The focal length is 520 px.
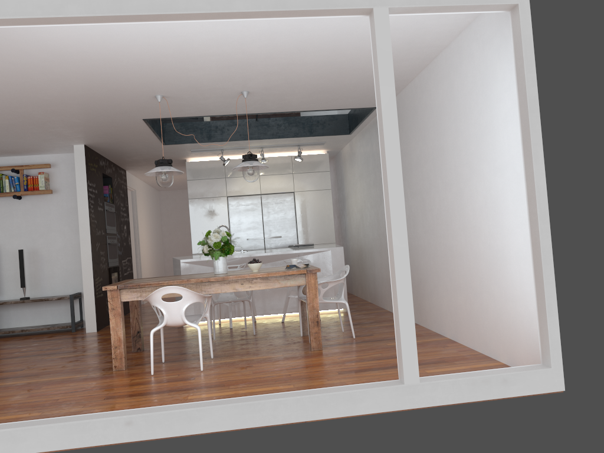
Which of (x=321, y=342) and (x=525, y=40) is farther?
(x=321, y=342)

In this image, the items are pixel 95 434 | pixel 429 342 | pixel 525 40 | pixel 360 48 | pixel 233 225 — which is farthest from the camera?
pixel 233 225

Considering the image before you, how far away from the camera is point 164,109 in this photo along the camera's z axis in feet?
18.3

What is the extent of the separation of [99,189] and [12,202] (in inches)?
47.3

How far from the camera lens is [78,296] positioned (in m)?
7.31

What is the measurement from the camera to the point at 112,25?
11.3 feet

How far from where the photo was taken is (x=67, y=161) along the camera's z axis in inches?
296

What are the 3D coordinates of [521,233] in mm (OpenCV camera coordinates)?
(1425, 48, 3402)

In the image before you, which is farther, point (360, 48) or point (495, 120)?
point (360, 48)

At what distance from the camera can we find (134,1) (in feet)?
9.41

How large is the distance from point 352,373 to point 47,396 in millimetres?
2243

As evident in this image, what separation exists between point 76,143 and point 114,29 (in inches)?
149

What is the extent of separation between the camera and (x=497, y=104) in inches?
141

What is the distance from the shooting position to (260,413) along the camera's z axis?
113 inches

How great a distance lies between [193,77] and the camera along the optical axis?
462 centimetres

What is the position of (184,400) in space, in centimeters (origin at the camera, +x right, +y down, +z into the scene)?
(-78, 115, 346)

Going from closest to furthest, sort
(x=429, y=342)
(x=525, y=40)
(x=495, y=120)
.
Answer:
1. (x=525, y=40)
2. (x=495, y=120)
3. (x=429, y=342)

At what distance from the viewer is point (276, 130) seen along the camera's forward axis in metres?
7.60

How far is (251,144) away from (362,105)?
7.65ft

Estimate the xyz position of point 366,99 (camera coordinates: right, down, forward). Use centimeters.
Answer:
(72, -141, 582)

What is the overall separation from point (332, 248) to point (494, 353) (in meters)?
3.25

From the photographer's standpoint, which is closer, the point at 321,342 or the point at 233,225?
the point at 321,342

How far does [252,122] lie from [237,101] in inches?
82.0
